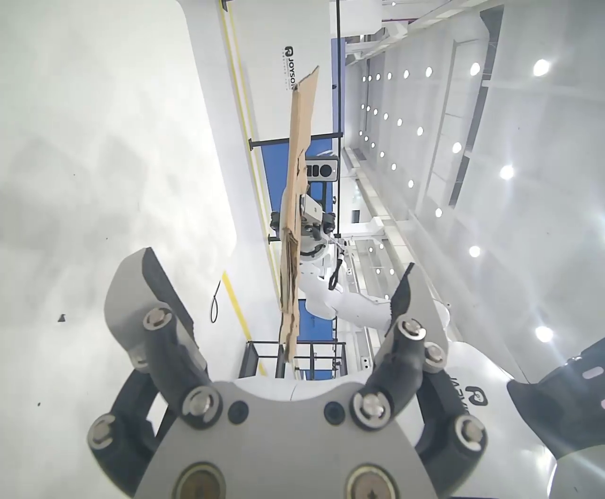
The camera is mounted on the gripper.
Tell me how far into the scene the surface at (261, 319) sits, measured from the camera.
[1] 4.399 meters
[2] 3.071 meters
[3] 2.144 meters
2
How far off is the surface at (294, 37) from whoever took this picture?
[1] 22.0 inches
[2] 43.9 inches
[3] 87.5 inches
3
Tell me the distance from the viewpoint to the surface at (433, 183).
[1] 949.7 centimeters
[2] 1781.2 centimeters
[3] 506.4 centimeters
3
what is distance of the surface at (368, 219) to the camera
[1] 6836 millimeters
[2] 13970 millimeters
1
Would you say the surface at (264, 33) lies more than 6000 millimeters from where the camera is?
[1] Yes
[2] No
2
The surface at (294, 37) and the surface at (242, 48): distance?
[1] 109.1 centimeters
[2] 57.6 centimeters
2
